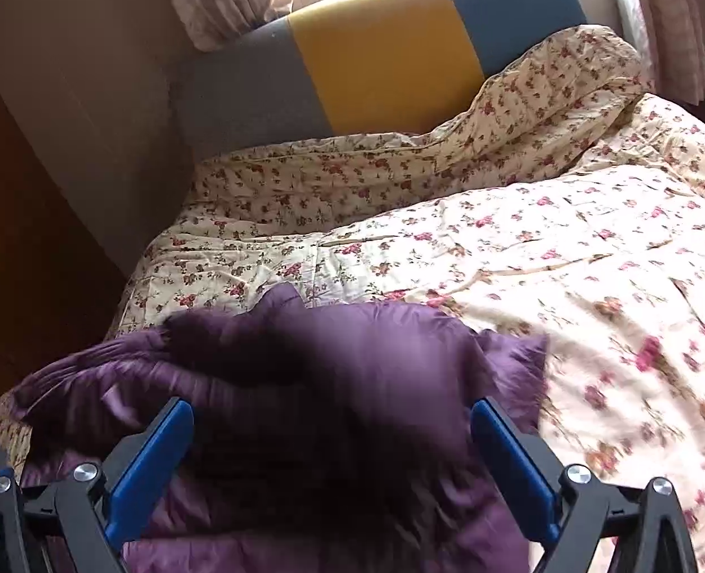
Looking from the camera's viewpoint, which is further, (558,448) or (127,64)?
(127,64)

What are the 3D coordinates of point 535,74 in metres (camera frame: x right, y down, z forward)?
(0.429, -0.491, 0.610)

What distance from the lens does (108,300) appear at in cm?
137.6

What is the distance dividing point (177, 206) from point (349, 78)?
0.90m

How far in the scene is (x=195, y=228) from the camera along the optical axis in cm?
71.7

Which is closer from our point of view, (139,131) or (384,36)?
(384,36)

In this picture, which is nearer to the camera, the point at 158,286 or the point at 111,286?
the point at 158,286

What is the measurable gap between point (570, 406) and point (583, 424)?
0.02 meters

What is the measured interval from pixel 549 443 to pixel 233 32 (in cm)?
107.9

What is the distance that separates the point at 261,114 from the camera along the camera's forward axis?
73.5 centimetres

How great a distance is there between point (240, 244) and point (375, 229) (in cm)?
29.3

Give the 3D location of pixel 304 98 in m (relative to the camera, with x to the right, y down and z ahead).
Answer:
(-0.102, -0.434, 0.711)

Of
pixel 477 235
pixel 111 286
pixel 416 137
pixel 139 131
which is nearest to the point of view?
pixel 477 235

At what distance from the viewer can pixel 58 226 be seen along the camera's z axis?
3.753 feet

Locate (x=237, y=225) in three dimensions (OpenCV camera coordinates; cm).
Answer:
(-26.3, -14.2, 76.1)

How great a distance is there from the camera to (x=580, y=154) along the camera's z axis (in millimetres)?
619

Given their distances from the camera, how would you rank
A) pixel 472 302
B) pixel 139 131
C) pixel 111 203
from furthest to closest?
pixel 111 203
pixel 139 131
pixel 472 302

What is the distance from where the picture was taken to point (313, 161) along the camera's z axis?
29.04 inches

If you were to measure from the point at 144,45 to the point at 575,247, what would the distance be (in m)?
1.33

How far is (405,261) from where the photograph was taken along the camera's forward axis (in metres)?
0.44

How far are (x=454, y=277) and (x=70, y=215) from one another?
1.69m

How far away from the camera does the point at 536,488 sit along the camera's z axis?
68 mm

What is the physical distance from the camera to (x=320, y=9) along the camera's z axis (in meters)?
0.63
